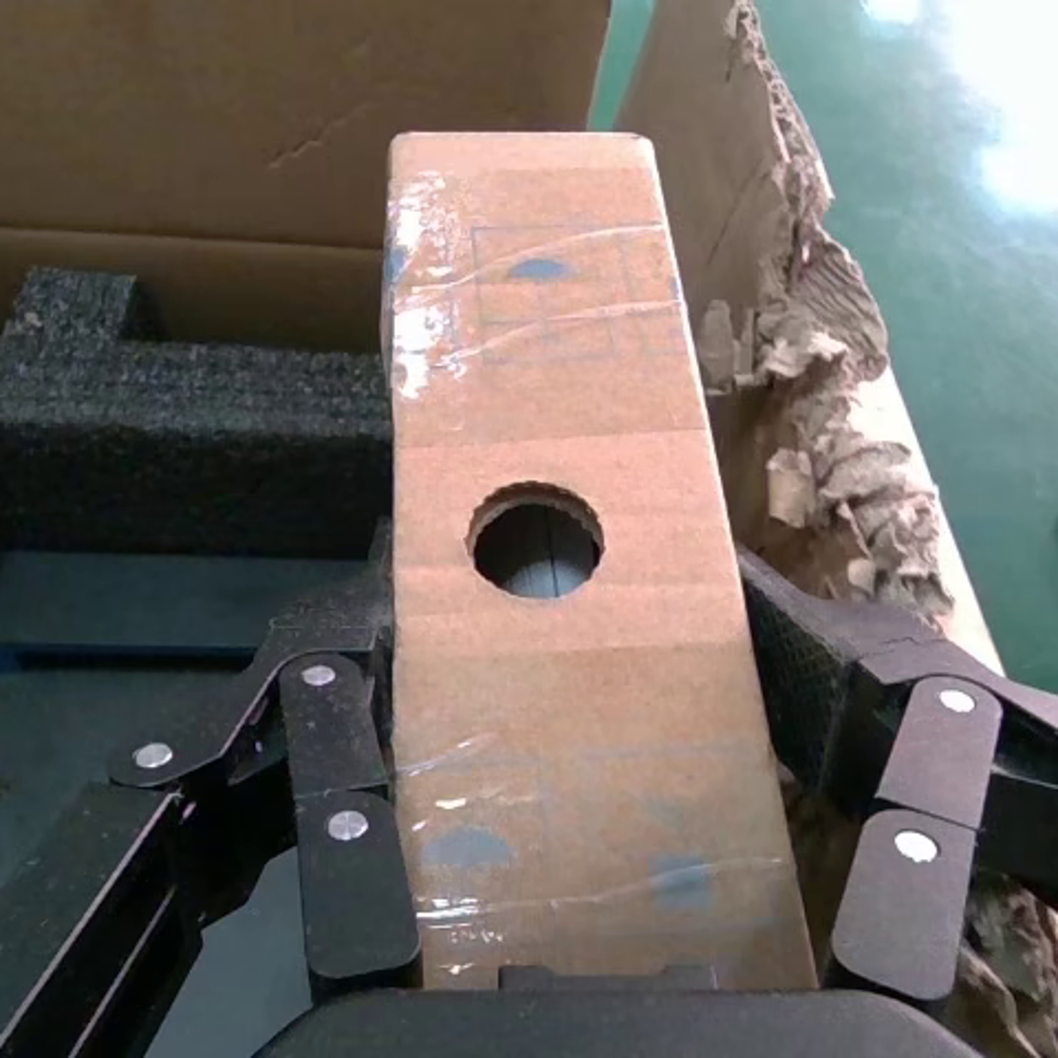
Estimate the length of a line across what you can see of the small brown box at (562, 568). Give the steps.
Physical size ≈ 4.8 cm
Endpoints: (395, 595), (732, 542)
Apparent size = √((732 − 395)² + (595 − 542)²) = 341 px
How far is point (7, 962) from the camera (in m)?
0.08
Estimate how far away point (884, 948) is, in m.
0.08
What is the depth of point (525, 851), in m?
0.12
